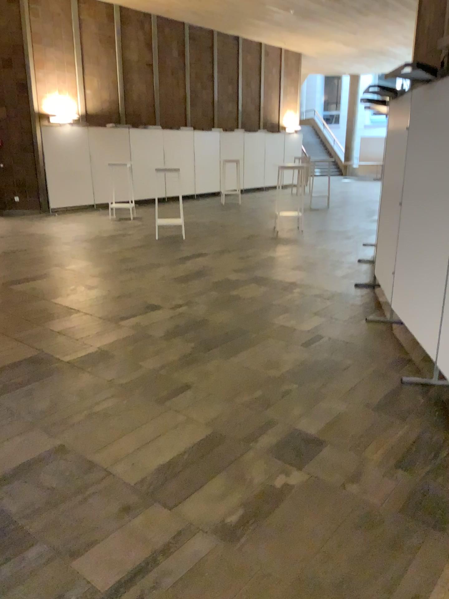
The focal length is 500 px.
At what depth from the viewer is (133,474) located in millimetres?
2381

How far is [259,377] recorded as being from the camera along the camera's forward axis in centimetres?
339

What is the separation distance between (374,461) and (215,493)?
826 millimetres

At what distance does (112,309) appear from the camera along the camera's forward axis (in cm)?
472

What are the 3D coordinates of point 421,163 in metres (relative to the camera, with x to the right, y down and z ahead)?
(1.46, -0.96, 3.69)

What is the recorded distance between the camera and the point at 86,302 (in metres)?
4.90

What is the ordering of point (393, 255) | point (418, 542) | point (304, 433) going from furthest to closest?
point (393, 255)
point (304, 433)
point (418, 542)

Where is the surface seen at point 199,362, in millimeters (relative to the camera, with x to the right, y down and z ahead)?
(-178, 503, 3586)

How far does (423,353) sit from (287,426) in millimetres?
1333

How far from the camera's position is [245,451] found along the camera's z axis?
2578mm

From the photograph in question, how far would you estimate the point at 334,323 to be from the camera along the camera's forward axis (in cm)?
441

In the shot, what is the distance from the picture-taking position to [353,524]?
81.8 inches

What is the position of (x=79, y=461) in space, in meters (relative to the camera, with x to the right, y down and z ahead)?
(-0.72, 0.84, 2.48)

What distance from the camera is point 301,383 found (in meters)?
3.30

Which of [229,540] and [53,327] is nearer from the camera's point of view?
[229,540]

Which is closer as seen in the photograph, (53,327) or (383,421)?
(383,421)

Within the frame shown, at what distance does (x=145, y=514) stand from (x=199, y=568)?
402 mm

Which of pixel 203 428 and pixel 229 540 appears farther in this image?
pixel 203 428

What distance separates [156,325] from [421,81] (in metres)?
2.79

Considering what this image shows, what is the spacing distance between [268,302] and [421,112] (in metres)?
2.16

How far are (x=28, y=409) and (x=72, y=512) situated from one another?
40.4 inches

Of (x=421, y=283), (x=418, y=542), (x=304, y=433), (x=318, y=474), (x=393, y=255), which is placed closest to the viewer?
(x=418, y=542)

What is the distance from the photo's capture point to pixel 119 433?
8.94ft
